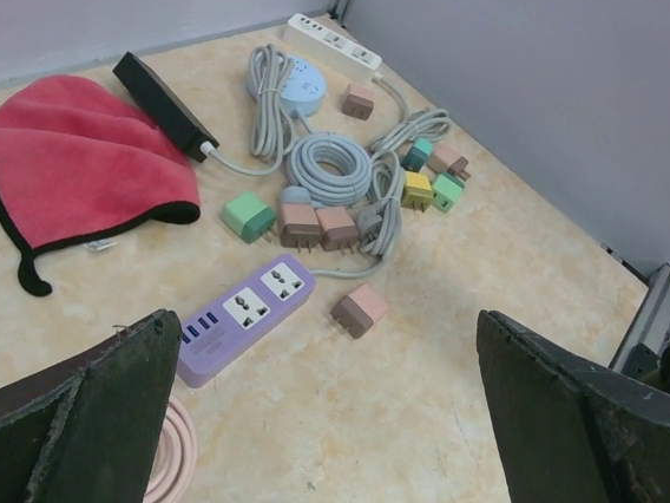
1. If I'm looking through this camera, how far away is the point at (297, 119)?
0.71 m
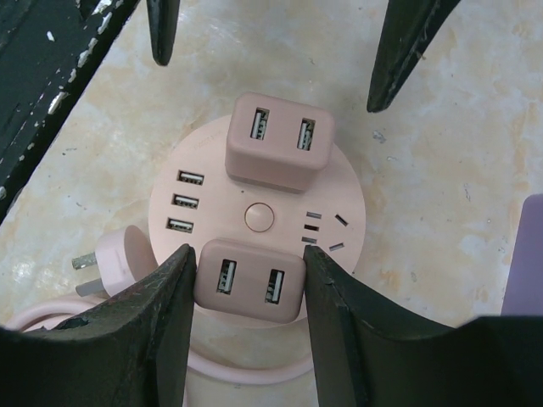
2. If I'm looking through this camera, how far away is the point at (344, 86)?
0.22 m
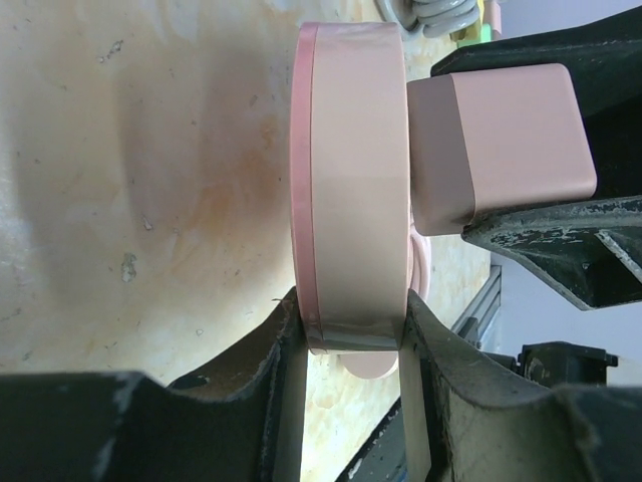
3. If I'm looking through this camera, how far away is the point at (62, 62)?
0.12 m
